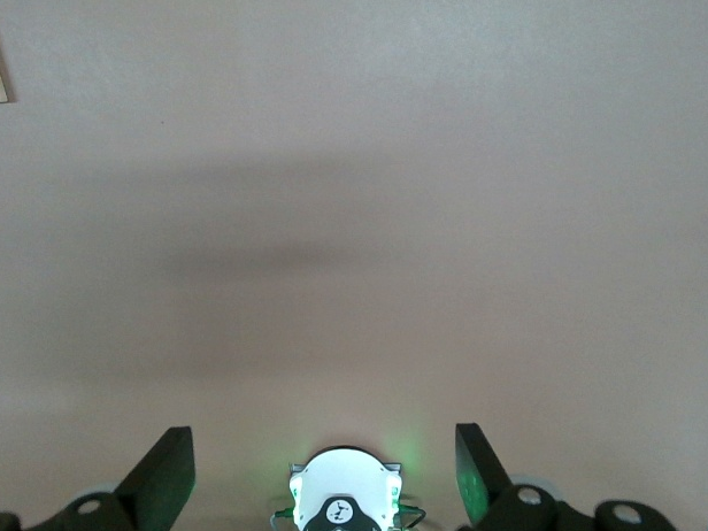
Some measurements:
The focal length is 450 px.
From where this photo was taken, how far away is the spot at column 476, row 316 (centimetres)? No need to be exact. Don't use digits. sixty-three centimetres
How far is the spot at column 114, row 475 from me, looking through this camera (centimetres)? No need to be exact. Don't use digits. seventy-six centimetres
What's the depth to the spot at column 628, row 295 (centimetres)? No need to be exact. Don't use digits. sixty-one centimetres
